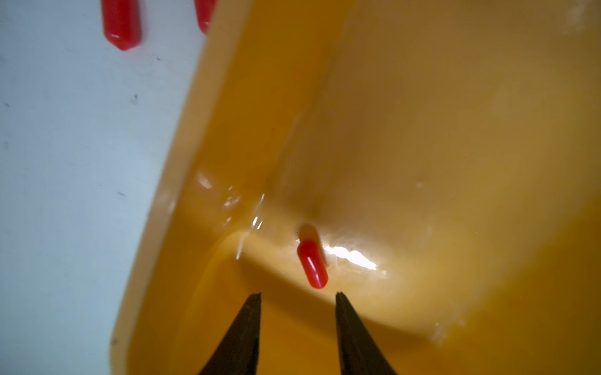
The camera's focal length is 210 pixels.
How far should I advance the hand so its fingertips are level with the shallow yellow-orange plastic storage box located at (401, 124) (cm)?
Roughly 3.6 centimetres.
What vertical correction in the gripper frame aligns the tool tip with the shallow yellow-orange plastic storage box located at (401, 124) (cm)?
The gripper should go 6.7 centimetres up.
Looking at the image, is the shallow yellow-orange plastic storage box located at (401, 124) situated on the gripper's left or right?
Right, judging by the image.
